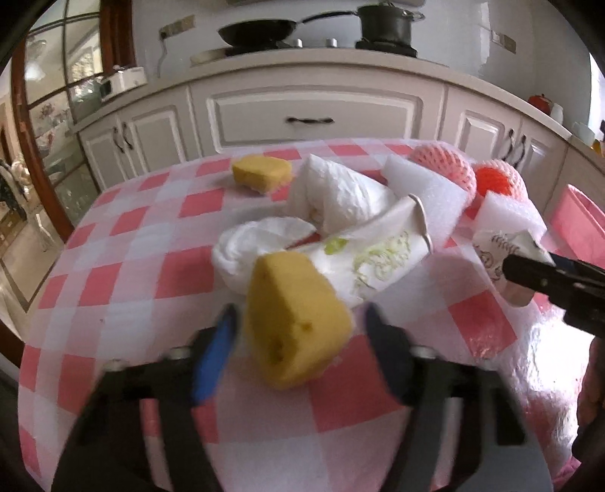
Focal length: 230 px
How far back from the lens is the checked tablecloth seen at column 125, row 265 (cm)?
19.5 cm.
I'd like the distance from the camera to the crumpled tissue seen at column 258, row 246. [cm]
13.5 cm.
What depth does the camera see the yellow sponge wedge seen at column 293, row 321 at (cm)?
8.5 cm.
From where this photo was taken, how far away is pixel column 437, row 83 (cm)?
41.9 cm.
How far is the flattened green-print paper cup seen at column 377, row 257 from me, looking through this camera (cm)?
14.6 cm.
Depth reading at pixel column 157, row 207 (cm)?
27.0 cm.
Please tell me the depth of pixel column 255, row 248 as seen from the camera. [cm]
13.5 cm.
